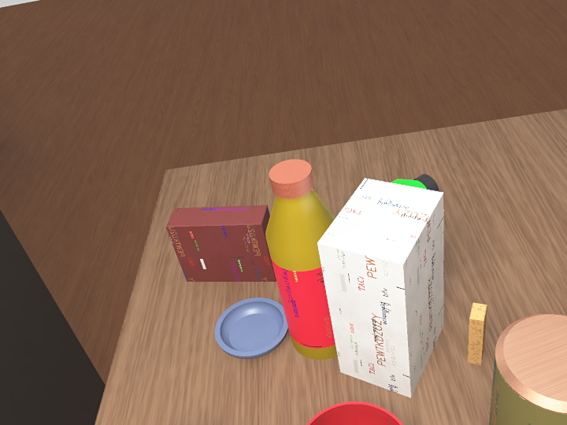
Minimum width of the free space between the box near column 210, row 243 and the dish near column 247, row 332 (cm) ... 3.2 cm
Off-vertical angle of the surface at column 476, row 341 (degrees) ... 0°
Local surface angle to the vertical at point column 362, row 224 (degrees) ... 90°
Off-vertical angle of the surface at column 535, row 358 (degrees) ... 90°
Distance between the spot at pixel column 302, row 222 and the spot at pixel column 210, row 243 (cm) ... 16.7 cm
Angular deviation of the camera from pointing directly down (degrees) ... 53°
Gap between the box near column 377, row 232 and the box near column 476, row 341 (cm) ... 2.7 cm
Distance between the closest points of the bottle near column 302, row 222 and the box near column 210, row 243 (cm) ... 5.5 cm
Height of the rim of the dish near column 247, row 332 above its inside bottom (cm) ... 1.0 cm
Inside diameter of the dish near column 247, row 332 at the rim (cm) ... 5.8 cm
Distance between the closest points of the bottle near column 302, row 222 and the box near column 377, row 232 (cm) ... 0.5 cm
